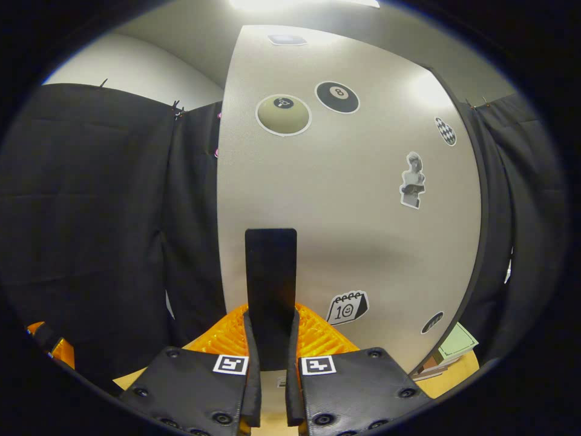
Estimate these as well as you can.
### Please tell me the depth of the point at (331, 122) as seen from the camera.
~14.5 cm.

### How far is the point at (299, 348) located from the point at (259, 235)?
~7.6 cm.

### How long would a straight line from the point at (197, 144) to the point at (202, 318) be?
~86.0 cm.

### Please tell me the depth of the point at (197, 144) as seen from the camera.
~68.9 cm.

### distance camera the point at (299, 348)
~7.8 cm.

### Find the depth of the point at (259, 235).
~11.3 cm.

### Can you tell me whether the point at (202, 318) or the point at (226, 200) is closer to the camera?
The point at (226, 200).

